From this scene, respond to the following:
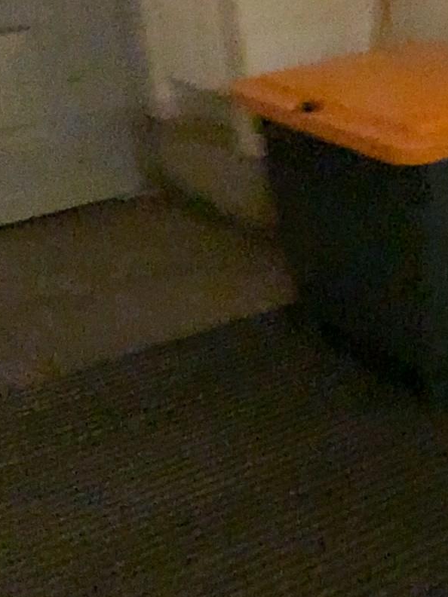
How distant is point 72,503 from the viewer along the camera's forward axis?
2536 millimetres

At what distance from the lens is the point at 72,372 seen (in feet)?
10.1

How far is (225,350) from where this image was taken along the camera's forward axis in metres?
3.12

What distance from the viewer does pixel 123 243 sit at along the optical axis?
393 centimetres

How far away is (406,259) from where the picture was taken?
2604 mm

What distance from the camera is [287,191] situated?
10.3 feet

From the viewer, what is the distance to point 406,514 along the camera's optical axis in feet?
7.72

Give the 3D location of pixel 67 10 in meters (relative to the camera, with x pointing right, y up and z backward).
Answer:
(-0.53, 0.97, -4.06)

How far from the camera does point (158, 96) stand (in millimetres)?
4253

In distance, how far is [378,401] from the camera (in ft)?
9.09
